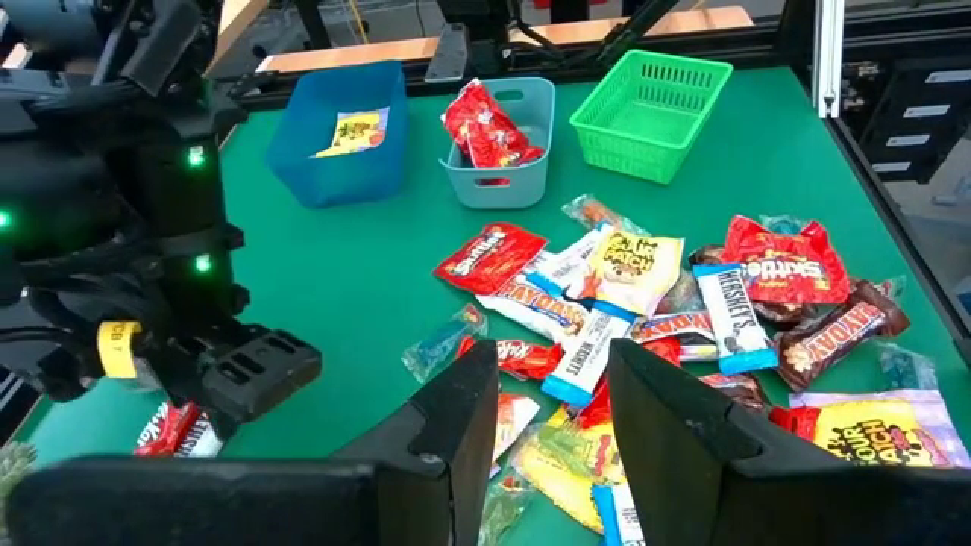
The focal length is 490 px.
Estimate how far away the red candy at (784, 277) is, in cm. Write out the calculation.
True size ≈ 5.2 cm
Edge pixels: (782, 303), (788, 235)
Size in the image = √((788 - 782)² + (303 - 235)²) = 68 px
Depth = focal length · true size / size in the image = 490 · 5.2 / 68 = 37.5 cm
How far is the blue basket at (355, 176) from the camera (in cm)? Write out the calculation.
True size ≈ 14.2 cm
Edge pixels: (268, 145), (405, 126)
Size in the image = √((405 - 268)² + (145 - 126)²) = 138 px
Depth = focal length · true size / size in the image = 490 · 14.2 / 138 = 50.4 cm
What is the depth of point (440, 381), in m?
0.083
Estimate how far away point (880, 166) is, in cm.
64.6
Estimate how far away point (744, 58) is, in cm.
57.5
